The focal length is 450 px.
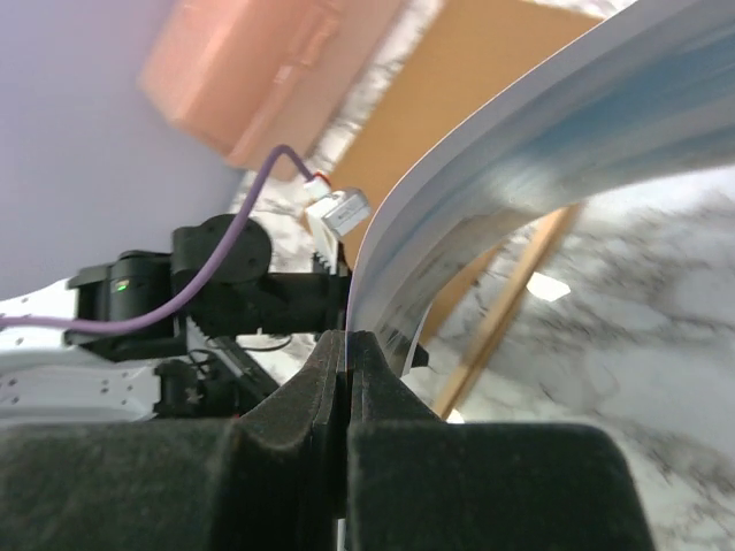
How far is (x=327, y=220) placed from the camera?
0.38 metres

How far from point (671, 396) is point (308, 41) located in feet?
1.91

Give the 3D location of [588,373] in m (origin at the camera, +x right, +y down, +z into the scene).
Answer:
(0.203, 0.090, 0.410)

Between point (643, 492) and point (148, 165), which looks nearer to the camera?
point (643, 492)

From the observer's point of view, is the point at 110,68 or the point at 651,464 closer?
the point at 651,464

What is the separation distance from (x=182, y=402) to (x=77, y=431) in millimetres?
625

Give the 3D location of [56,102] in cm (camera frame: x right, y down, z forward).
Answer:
(-44.9, -24.9, 65.1)

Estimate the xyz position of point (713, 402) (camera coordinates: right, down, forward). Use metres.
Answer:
(0.274, 0.100, 0.350)

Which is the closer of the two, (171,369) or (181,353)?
(181,353)

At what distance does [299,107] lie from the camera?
662 mm

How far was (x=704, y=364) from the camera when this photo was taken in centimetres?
35.9

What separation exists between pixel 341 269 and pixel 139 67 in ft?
1.81

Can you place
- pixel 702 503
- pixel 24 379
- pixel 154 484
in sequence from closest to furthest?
pixel 154 484, pixel 702 503, pixel 24 379

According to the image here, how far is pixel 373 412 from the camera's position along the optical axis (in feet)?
0.26

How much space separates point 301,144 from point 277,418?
0.68 meters

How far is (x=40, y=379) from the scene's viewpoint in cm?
47.5

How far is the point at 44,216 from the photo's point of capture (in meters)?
0.70

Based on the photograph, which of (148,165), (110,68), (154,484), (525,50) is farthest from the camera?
(148,165)

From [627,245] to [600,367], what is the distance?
116 mm

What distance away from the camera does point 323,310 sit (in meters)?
0.40

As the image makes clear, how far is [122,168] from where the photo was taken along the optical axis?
0.74 metres

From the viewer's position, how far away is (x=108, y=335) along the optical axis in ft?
1.06
